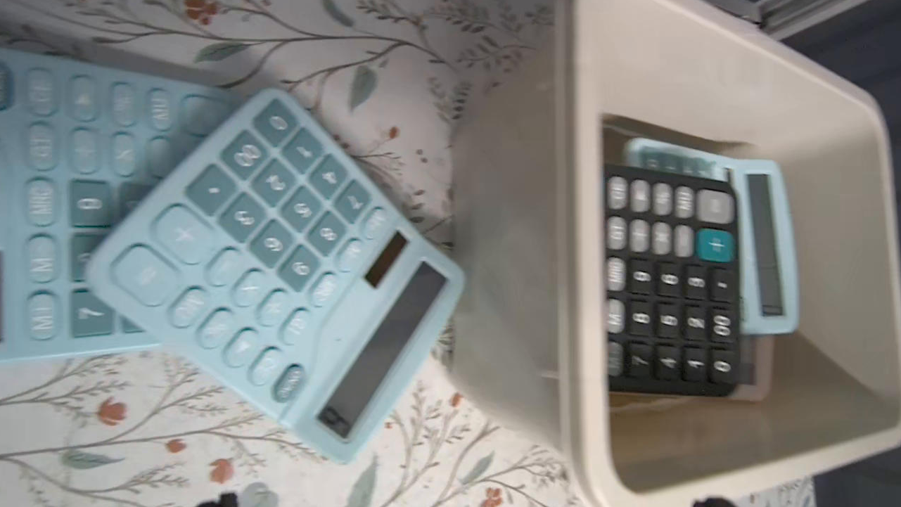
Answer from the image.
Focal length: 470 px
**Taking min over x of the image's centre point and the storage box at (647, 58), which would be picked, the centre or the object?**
the centre

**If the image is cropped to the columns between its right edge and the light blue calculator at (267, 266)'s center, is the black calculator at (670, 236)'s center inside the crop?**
yes

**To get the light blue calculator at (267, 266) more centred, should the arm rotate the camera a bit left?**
yes

